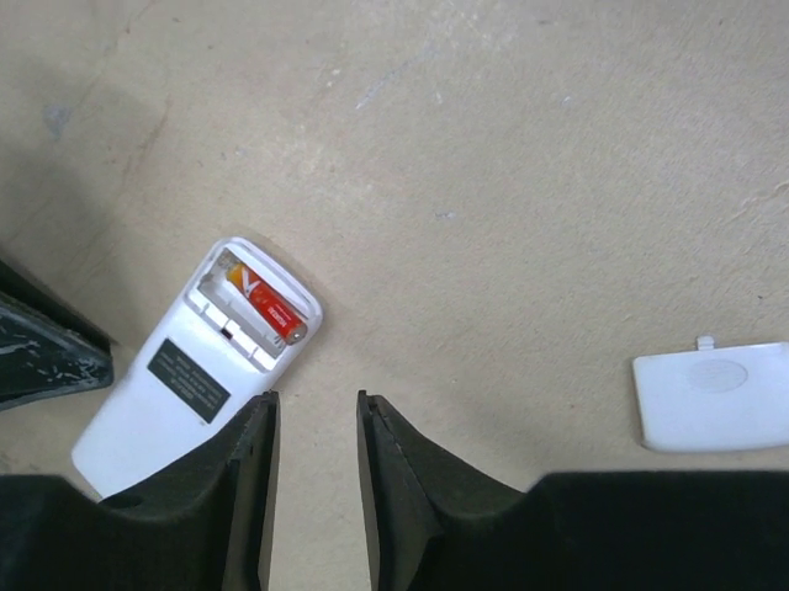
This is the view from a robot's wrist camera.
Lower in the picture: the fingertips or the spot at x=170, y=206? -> The fingertips
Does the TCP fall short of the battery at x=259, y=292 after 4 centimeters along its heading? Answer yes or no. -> Yes
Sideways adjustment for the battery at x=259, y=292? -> Left: 2.4 centimeters
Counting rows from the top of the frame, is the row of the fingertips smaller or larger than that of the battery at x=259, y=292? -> Larger
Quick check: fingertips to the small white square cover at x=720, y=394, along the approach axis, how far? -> 1.9 centimeters
